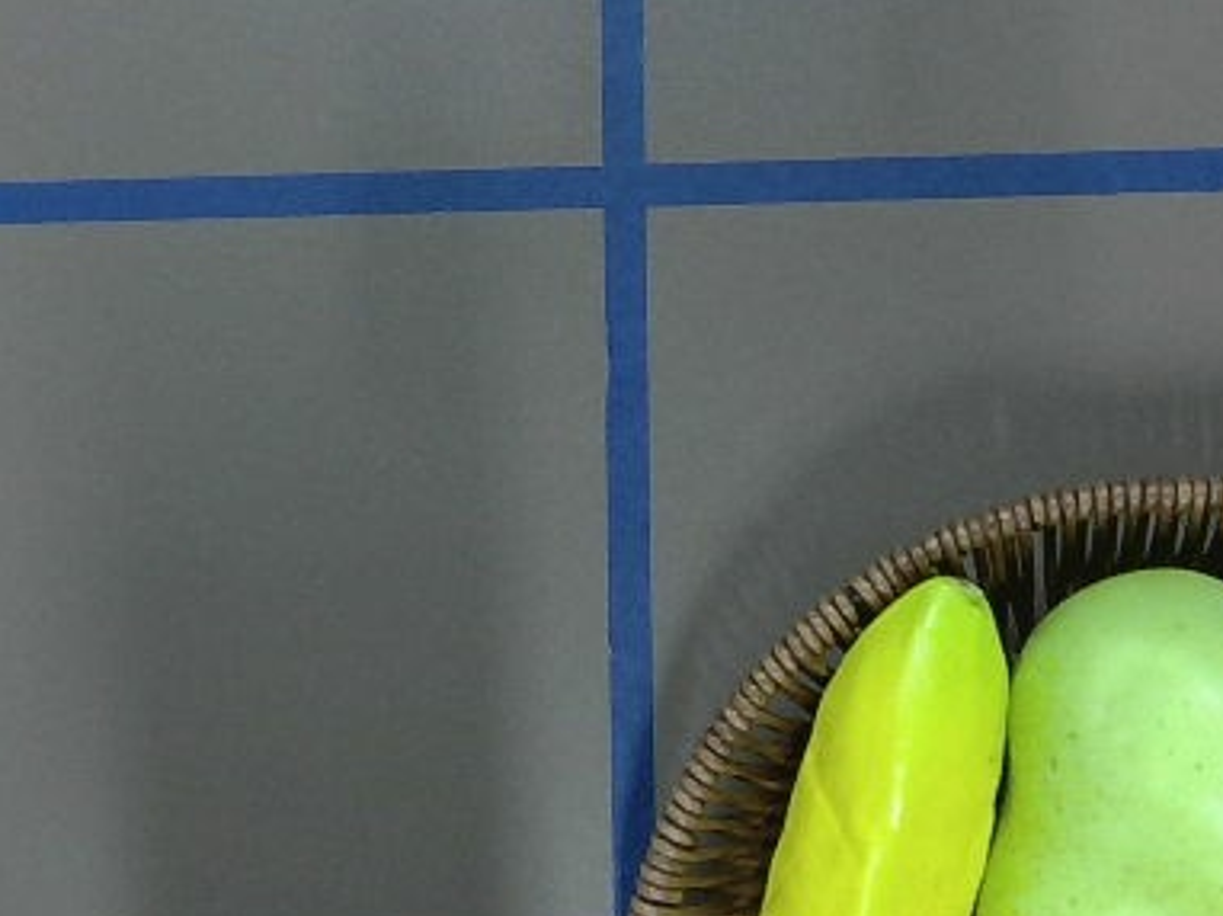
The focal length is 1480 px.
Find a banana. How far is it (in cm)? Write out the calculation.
Position in the image: (894, 802)
Edge pixels: (777, 845), (978, 884)
Size in pixels = sqrt((978 - 777)**2 + (884 - 845)**2) = 205 px
Actual size ~ 4.0 cm
Distance = focal length * actual size / size in pixels = 1480 * 4.0 / 205 = 28.9 cm
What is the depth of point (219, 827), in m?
0.348
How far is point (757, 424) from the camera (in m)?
0.346
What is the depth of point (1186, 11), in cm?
34.5
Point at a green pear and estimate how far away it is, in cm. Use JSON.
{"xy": [1192, 747], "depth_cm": 26.1}
